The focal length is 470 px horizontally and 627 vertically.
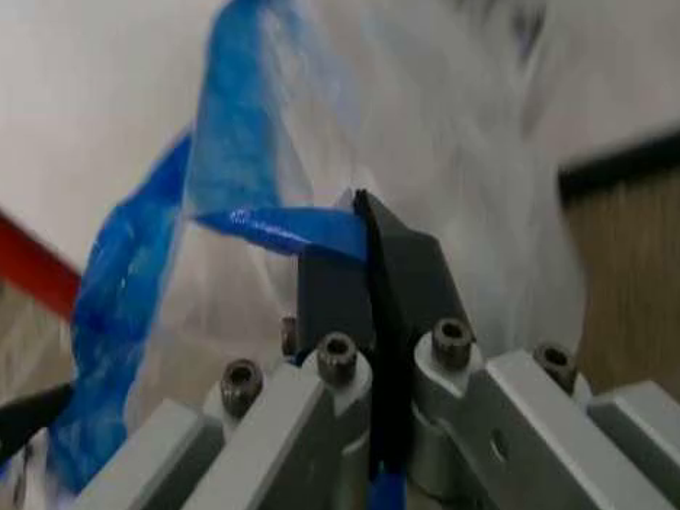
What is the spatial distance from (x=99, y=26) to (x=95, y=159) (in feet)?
0.65

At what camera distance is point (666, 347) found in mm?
487

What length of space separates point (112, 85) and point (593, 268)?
0.60 m

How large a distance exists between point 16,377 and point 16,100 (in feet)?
3.18

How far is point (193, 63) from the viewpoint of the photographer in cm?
53.0

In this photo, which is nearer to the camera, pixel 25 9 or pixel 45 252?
pixel 25 9

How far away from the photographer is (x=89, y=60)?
0.55 m

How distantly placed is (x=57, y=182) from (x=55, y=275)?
0.840ft

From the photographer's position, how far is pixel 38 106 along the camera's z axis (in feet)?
2.00

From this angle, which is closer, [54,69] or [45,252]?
[54,69]

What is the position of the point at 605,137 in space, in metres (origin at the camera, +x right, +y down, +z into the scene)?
(0.289, -0.097, 0.529)

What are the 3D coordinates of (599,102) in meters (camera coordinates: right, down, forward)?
(0.269, -0.120, 0.501)

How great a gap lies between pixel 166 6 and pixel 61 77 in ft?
0.63

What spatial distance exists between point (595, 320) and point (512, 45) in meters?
0.26

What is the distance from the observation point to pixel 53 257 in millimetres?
902

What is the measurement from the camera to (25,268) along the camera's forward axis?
0.88m

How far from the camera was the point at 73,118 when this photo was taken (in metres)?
0.62

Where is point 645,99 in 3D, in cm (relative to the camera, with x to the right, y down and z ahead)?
(31.0, -11.9, 49.2)

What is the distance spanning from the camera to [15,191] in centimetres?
75.2

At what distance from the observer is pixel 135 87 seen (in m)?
0.57
